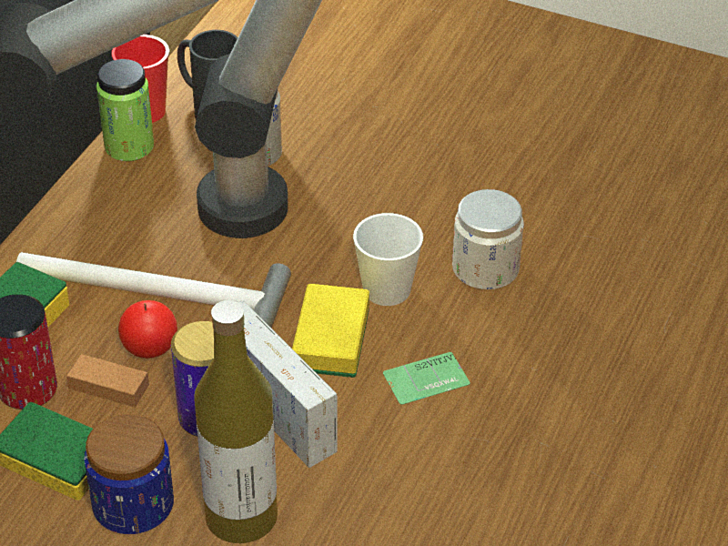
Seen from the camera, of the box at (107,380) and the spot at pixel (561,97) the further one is the spot at pixel (561,97).
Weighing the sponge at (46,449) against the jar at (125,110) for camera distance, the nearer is the sponge.
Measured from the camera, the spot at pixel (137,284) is 6.7 feet away.
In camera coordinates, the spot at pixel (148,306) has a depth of 6.4 feet.
